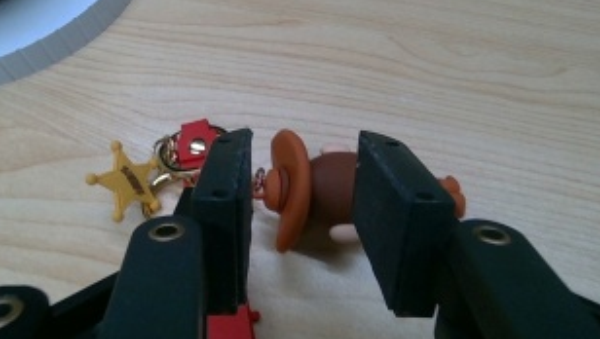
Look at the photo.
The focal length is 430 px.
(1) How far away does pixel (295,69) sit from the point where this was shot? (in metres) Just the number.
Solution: 0.195
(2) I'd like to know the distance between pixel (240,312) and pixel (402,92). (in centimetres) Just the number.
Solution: 11.4
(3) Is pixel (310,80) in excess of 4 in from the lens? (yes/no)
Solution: Yes.
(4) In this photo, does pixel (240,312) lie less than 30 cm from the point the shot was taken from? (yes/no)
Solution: Yes.
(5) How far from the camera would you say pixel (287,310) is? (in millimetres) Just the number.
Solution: 143
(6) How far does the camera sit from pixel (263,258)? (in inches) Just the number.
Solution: 6.0
